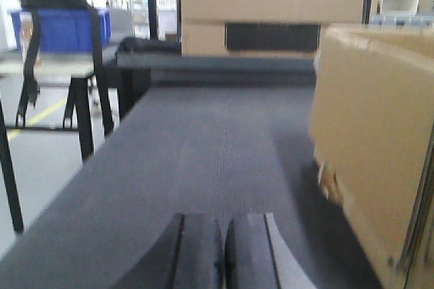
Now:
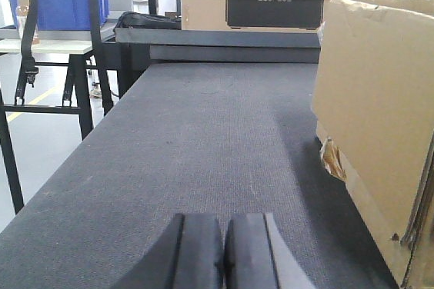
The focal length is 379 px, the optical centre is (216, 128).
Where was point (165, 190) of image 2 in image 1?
[166, 213]
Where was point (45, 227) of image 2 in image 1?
[48, 250]
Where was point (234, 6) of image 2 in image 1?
[233, 32]
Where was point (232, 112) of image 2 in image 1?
[231, 135]
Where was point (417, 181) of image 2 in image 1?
[410, 207]
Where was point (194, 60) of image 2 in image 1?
[194, 83]
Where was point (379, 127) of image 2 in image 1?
[374, 153]
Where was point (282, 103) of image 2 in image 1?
[280, 126]
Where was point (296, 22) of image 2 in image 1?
[294, 48]
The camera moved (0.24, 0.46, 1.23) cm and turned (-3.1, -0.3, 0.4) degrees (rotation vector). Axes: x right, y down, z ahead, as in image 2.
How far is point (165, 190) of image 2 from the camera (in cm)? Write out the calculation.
Match in image 1: (166, 213)
Lens distortion: small
Without the rotation = (166, 213) rotated by (3.1, 0.3, -0.4) degrees = (169, 192)
Parallax in x = 169 - 165 = 4 px, too small to triangulate
Depth ≈ 42.6 cm
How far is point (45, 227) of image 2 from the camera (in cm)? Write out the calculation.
Match in image 1: (48, 250)
Lens distortion: small
Without the rotation = (48, 250) rotated by (3.1, 0.3, -0.4) degrees = (54, 229)
Parallax in x = 54 - 45 = 9 px, too small to triangulate
Depth ≈ 36.3 cm
